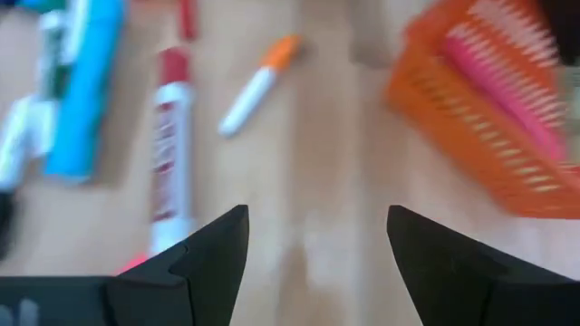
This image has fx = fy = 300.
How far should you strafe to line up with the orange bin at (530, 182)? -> Right: 12.6cm.
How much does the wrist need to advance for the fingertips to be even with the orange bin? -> 5.7cm.
